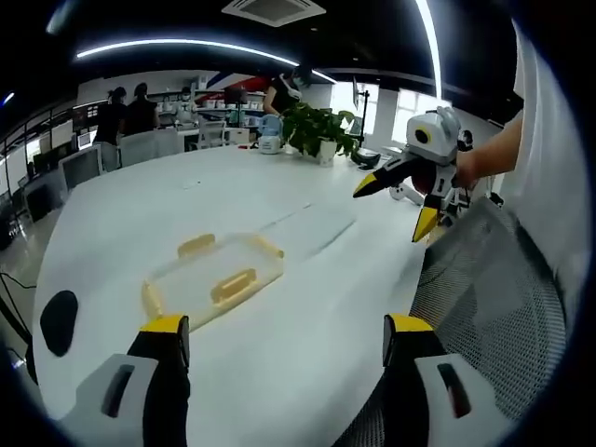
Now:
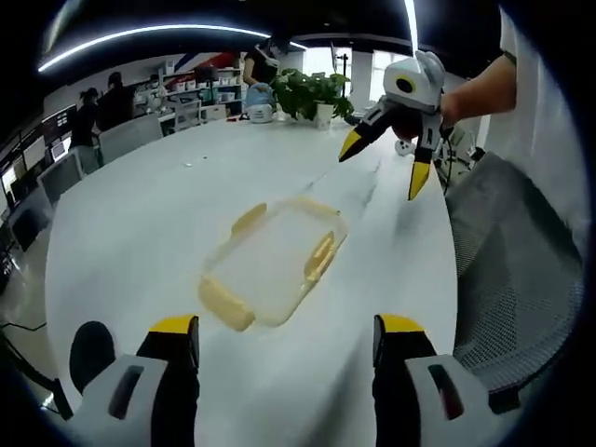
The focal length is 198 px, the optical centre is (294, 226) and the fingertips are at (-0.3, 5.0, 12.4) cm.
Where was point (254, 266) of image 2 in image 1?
[186, 285]
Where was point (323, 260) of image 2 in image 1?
[238, 293]
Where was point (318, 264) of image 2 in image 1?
[229, 295]
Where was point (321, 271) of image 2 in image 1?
[235, 302]
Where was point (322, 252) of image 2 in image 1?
[234, 285]
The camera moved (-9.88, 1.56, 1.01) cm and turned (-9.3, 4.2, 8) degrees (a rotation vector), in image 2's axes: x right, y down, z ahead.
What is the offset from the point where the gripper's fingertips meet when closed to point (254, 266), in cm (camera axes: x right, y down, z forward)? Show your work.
Same point in image 1: (186, 285)
Lens distortion: too large to triangulate
Depth by eye ~ 20.6 cm
Right of the camera ~ -4.3 cm
Down from the camera ~ 4.3 cm
From the fingertips = (right, down, depth) - fingertips = (-4.3, 4.3, 20.6) - (-0.3, 5.0, 12.4) = (-4.0, -0.7, 8.2) cm
Would closing now pinch that exact spot? no
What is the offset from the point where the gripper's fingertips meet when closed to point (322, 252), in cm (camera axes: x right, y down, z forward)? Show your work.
Same point in image 1: (234, 285)
Lens distortion: small
Corrected for the turn = (234, 285) rotated by (9.3, -4.2, -8) degrees = (227, 261)
Shift in x = 227 - 322 = -95 px
Pixels from centre = 227 - 294 = -67 px
Depth = (focal length * move right - pixels from centre * move ahead) / shift = (198 * (-9.88) - (-67) * 1.01) / (-95) = (-1956.24 - (-67.67)) / (-95) = -1888.57 / (-95) = 19.9 cm
Right of the camera = (x - centre x) * depth / focal length = (322 - 294) * 19.9 / 198 = 2.8 cm
Down from the camera = (y - centre y) * depth / focal length = (252 - 226) * 19.9 / 198 = 2.6 cm
From the fingertips = (right, down, depth) - fingertips = (2.8, 2.6, 19.9) - (-0.3, 5.0, 12.4) = (3.1, -2.4, 7.5) cm
Would closing now pinch that exact spot? no
